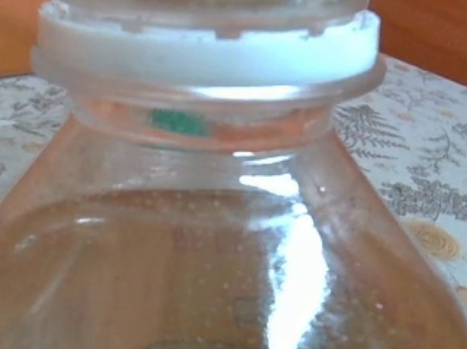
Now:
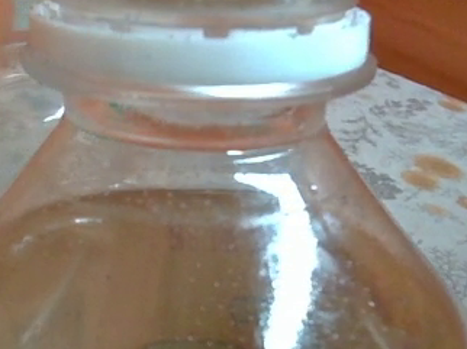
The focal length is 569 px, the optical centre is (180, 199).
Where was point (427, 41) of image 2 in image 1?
out of view
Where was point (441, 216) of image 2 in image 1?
out of view
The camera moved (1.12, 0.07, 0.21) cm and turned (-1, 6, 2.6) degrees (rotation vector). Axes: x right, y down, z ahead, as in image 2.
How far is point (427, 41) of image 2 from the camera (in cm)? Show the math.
Match in image 1: out of view, so can't triangulate
Depth ≈ 66.7 cm
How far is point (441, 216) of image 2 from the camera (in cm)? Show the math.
Match in image 1: out of view, so can't triangulate
Depth ≈ 39.2 cm
